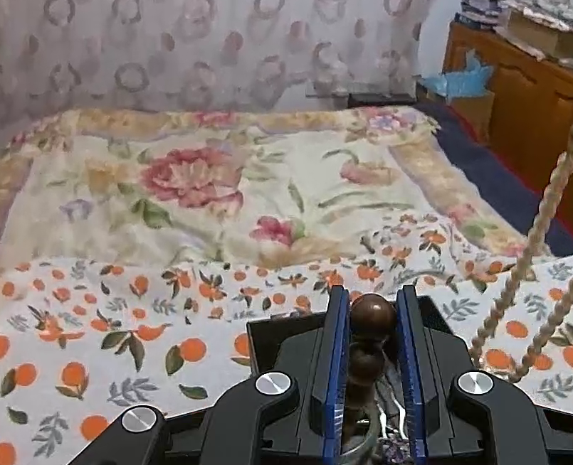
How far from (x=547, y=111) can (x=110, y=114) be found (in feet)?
5.282

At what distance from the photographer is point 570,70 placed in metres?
1.362

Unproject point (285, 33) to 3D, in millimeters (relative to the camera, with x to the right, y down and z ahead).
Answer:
(-33, -921, 1898)

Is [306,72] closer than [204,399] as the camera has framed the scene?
No

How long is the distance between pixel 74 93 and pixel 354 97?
138.6 cm

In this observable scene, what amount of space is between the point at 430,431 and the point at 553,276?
404 mm

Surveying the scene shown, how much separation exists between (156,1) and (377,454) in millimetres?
1931

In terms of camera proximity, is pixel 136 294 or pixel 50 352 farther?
pixel 136 294

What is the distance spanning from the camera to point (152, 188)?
101.6 cm

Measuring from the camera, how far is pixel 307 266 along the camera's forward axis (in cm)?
79.0

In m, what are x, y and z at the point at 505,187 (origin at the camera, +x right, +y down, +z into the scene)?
(0.581, -0.116, 1.064)

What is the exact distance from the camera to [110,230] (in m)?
0.873

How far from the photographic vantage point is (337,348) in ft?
0.315

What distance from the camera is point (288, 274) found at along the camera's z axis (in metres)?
0.768

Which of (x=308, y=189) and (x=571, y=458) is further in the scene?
(x=308, y=189)

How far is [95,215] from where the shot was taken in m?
0.905

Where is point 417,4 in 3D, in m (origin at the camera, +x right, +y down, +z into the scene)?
(0.612, -1.125, 1.879)

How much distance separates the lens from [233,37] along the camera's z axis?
6.095ft

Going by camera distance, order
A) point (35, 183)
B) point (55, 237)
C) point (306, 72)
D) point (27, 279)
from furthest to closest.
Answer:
point (306, 72) → point (35, 183) → point (55, 237) → point (27, 279)

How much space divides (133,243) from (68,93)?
4.522ft

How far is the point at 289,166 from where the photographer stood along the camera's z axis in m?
1.133

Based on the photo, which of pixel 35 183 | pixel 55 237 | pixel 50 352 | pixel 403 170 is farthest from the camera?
pixel 403 170

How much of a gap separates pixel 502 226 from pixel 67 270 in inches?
35.19
